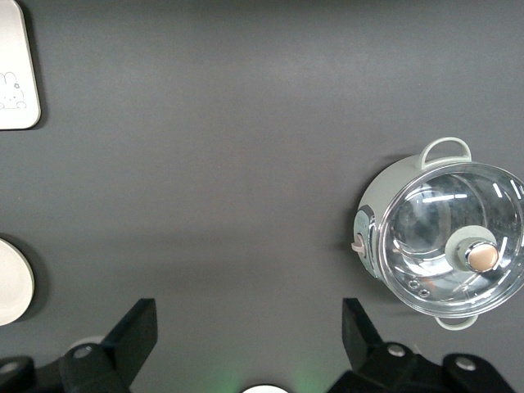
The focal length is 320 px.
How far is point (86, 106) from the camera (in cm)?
56.6
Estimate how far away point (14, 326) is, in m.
0.66
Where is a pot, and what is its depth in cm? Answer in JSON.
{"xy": [437, 228], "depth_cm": 54.7}
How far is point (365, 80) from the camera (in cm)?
54.8
